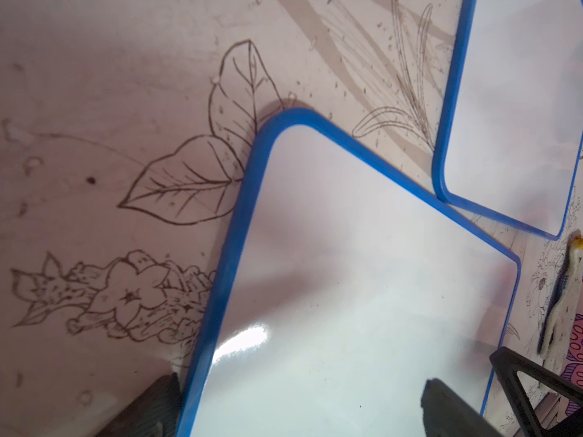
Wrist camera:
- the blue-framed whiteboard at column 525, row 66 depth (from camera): 210 millimetres
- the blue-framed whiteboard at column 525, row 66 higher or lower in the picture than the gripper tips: higher
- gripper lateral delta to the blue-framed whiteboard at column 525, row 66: 171 millimetres right
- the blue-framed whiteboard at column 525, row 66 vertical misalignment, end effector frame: 103 millimetres up
